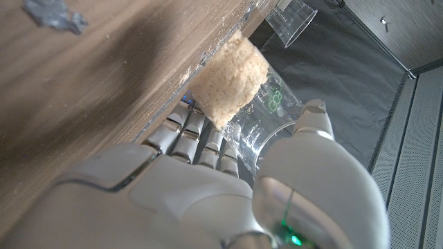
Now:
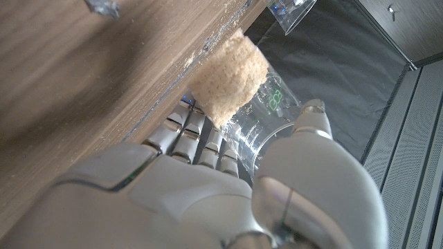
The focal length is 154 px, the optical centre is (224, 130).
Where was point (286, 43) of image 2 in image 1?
[285, 55]
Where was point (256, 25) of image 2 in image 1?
[254, 39]
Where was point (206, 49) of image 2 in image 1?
[203, 64]
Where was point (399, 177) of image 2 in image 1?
[405, 187]
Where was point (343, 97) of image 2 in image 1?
[345, 107]
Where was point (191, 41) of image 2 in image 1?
[186, 57]
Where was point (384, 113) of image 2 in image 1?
[387, 123]
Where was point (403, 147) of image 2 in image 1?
[407, 156]
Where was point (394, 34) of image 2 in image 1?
[389, 44]
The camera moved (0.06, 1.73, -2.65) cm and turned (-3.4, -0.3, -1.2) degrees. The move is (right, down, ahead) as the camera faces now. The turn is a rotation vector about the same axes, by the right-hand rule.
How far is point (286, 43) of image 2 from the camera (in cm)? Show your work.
Same point in image 1: (285, 55)
Lens distortion: small, but non-square pixels can throw off triangulation
Depth by eye ≈ 72.1 cm
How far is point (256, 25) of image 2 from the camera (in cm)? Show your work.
Same point in image 1: (254, 39)
Lens distortion: small, but non-square pixels can throw off triangulation
Depth by eye ≈ 69.1 cm
